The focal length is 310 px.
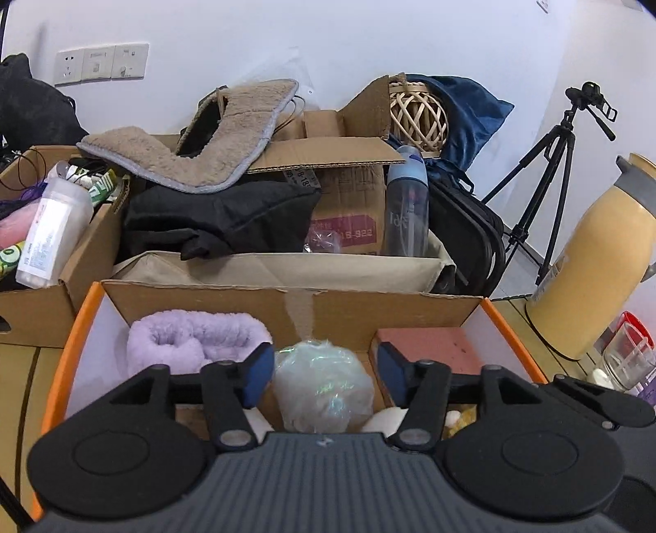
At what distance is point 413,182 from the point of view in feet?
1.466

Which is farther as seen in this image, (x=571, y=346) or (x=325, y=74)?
(x=325, y=74)

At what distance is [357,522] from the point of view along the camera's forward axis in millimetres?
37

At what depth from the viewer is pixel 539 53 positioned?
69.7 cm

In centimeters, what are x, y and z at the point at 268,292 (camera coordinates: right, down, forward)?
(-3.8, 1.2, 20.0)

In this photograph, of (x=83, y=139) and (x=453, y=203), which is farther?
(x=453, y=203)

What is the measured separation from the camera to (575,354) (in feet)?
1.062

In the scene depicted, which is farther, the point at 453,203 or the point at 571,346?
the point at 453,203

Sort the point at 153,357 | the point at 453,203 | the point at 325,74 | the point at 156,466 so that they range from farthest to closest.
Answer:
the point at 325,74 → the point at 453,203 → the point at 153,357 → the point at 156,466

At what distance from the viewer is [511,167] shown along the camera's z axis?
1006 millimetres

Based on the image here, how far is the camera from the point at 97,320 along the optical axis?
14.7cm

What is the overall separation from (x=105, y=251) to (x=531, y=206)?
103.2 cm

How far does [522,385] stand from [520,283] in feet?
4.125

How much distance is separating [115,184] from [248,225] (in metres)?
0.200

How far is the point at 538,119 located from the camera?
2.920 ft

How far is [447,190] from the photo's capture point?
0.481 metres

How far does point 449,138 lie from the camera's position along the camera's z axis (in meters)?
0.643

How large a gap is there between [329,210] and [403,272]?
0.138 meters

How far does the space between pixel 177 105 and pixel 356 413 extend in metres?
0.715

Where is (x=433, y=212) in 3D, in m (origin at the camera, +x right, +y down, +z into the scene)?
(0.174, -0.099, 0.468)

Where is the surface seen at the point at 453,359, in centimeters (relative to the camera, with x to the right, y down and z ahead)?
(10.9, 7.4, 23.9)

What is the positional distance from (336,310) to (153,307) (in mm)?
131

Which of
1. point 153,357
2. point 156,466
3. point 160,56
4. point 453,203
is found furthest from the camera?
point 160,56
